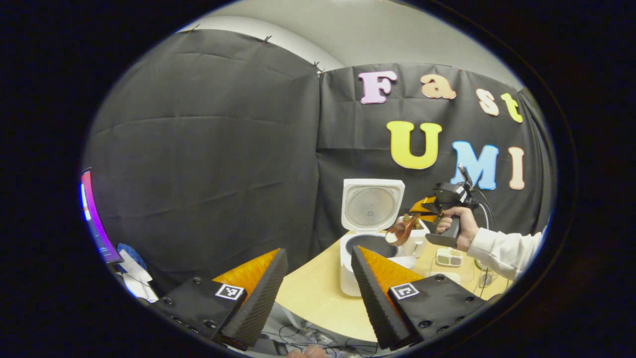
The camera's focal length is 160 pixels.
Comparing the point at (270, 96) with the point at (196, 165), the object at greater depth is the point at (270, 96).
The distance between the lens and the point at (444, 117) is 69 cm.
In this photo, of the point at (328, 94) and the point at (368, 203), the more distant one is the point at (328, 94).
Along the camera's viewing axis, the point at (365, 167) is 105 cm out.
